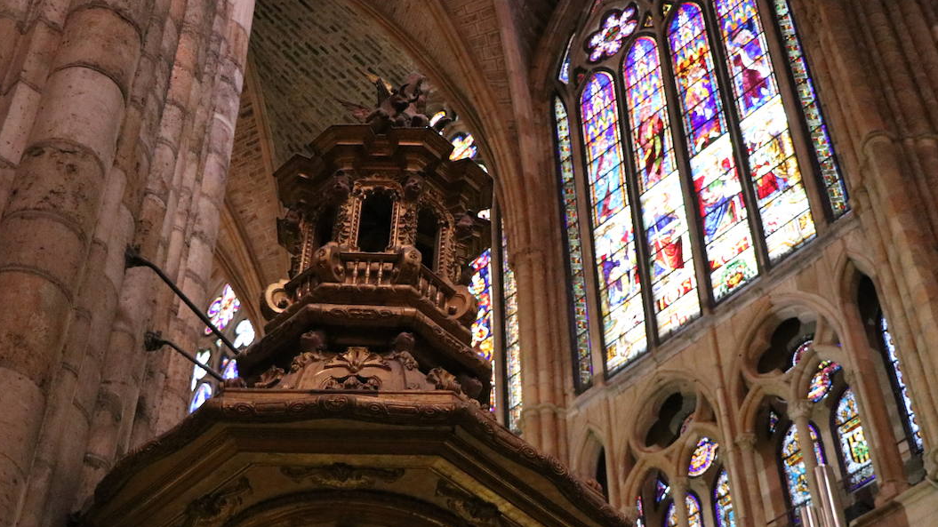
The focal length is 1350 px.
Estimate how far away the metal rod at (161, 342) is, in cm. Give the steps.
Edges: (144, 345), (225, 381)
Actual size ≈ 38.1 cm
Apparent size = sqrt((225 - 144)^2 + (381 - 345)^2) = 89 px
Depth = focal length * actual size / apparent size = 1350 * 38.1 / 89 = 577.9 cm
